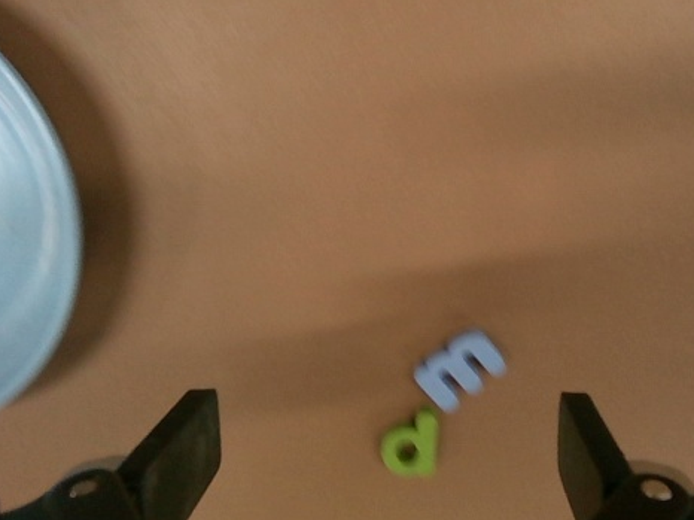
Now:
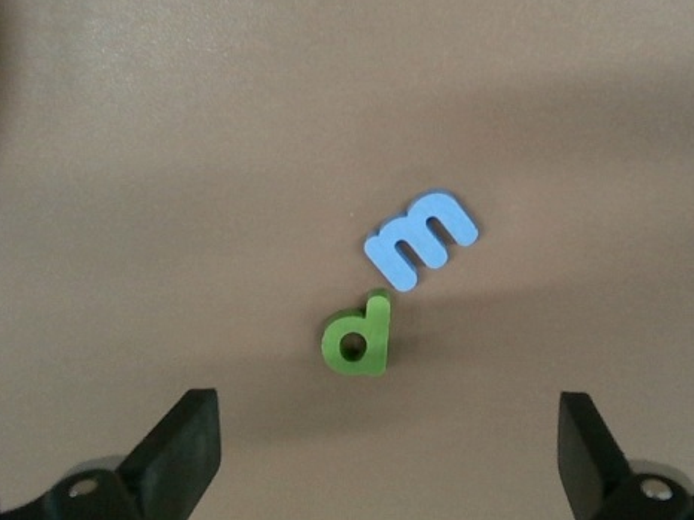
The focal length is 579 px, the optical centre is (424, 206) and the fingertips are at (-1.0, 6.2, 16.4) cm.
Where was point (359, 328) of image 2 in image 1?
[411, 436]
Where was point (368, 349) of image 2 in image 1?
[419, 454]
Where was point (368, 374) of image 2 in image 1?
[421, 474]
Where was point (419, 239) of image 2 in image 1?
[458, 370]
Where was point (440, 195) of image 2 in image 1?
[473, 336]
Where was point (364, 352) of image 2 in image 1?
[416, 457]
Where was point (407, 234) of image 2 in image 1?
[448, 366]
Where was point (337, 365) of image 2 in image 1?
[393, 466]
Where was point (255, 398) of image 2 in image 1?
[324, 492]
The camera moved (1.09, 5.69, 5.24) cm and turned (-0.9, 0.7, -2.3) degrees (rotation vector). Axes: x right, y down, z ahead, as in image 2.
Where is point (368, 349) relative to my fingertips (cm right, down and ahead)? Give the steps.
Same point in image 1: (419, 454)
Lens distortion: small
Corrected for the turn = (419, 454) rotated by (0.9, -0.7, 2.3) degrees = (402, 443)
Disparity in y = 443 - 349 = 94 px
Pixels from centre = 443 - 206 = 237 px
Depth = (focal length × move down - pixels from centre × move ahead) / disparity = (579 × 5.69 - 237 × 5.24) / 94 = (3294.51 - 1241.88) / 94 = 2052.63 / 94 = 21.8 cm
Right of the camera = (x - centre x) × depth / focal length = (368 - 424) × 21.8 / 579 = -2.1 cm
Down from the camera = (y - centre y) × depth / focal length = (349 - 206) × 21.8 / 579 = 5.4 cm
From the fingertips = (right, down, depth) - fingertips = (-2.1, 5.4, 21.8) - (-1.0, 6.2, 16.4) = (-1.1, -0.8, 5.4) cm
Between the fingers? no
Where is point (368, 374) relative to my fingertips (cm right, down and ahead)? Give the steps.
Same point in image 1: (421, 474)
Lens distortion: small
Corrected for the turn = (421, 474) rotated by (0.9, -0.7, 2.3) degrees = (403, 463)
Disparity in y = 463 - 374 = 89 px
Pixels from centre = 463 - 206 = 257 px
Depth = (focal length × move down - pixels from centre × move ahead) / disparity = (579 × 5.69 - 257 × 5.24) / 89 = (3294.51 - 1346.68) / 89 = 1947.83 / 89 = 21.9 cm
Right of the camera = (x - centre x) × depth / focal length = (368 - 424) × 21.9 / 579 = -2.1 cm
Down from the camera = (y - centre y) × depth / focal length = (374 - 206) × 21.9 / 579 = 6.4 cm
From the fingertips = (right, down, depth) - fingertips = (-2.1, 6.4, 21.9) - (-1.0, 6.2, 16.4) = (-1.1, 0.2, 5.5) cm
Between the fingers? no
